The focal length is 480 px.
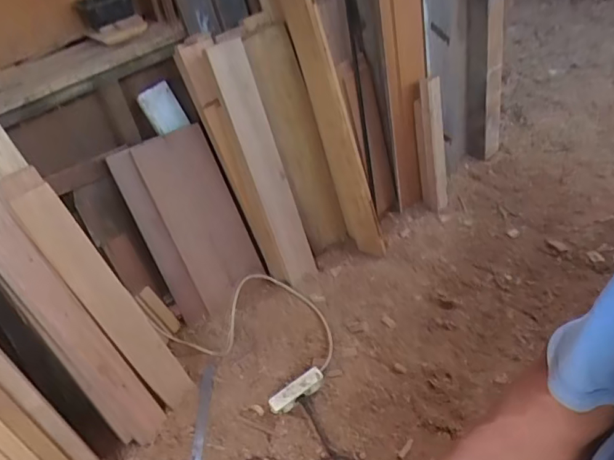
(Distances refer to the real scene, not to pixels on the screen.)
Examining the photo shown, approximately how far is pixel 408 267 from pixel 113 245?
937 mm

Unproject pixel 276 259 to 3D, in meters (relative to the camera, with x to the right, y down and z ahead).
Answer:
(-0.093, 0.093, 1.508)

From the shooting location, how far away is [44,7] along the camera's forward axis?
3.870 ft

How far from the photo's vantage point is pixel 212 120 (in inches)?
51.94

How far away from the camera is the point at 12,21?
3.822ft

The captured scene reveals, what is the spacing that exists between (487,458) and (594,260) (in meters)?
1.55

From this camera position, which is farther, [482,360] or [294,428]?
[482,360]

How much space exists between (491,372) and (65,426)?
3.688 ft

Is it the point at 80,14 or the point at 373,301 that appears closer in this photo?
the point at 80,14

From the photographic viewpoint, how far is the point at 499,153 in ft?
7.32

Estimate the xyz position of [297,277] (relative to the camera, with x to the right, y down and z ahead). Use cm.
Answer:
(-3.1, 15.4, 156.7)

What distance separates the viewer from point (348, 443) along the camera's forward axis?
124.0 cm

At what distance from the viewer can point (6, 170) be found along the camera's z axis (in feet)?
3.35

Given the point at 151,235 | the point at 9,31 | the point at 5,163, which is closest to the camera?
the point at 5,163

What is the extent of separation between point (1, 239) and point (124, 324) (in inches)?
13.31

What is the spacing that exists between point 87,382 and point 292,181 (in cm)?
77.9

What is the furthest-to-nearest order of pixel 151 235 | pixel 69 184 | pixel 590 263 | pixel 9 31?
1. pixel 590 263
2. pixel 151 235
3. pixel 69 184
4. pixel 9 31

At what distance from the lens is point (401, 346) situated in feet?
4.69

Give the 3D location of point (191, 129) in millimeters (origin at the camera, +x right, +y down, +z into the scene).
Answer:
(-327, -285, 1379)

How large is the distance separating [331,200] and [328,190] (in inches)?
1.93

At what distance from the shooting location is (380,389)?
4.396 feet

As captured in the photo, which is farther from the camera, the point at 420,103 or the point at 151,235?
the point at 420,103

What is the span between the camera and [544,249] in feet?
5.63
